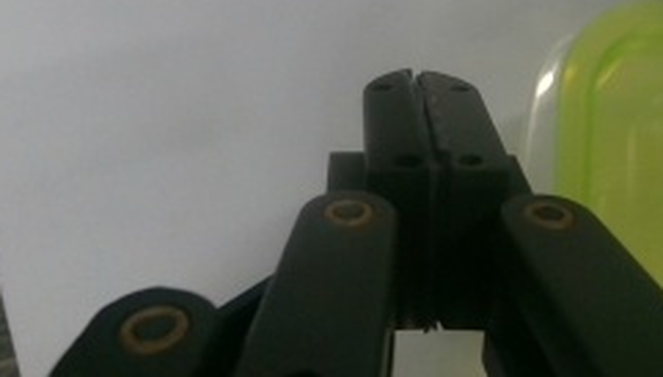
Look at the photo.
**What distance is pixel (631, 70) from the camera at (millimetres)?**
160 mm

**Determine whether pixel (273, 304) is positioned farther from the camera than pixel (48, 262).**
no

**Compute the norm of the vector from pixel (169, 224) to pixel (469, 114). (in millimetres)**
86 mm

**Check which of pixel (469, 114) and pixel (312, 34) is farther from the camera.**
pixel (312, 34)

**Please tell me the depth of pixel (114, 94) as seen from the camera. (in millimetres)**
154 mm

**how far is it pixel (631, 70) to pixel (114, 94)
(in millimetres)**
140 mm

**Along the viewing direction, how far away is pixel (169, 224) (millimetres)?**
152 mm

